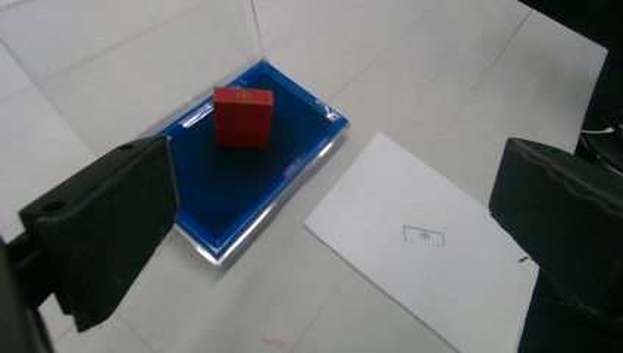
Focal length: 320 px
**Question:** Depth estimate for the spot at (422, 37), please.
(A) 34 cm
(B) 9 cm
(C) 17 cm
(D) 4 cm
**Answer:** (A) 34 cm

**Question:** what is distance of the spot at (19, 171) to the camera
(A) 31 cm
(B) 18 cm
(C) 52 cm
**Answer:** (B) 18 cm

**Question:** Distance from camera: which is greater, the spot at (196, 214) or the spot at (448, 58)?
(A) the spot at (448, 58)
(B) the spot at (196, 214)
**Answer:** (A) the spot at (448, 58)

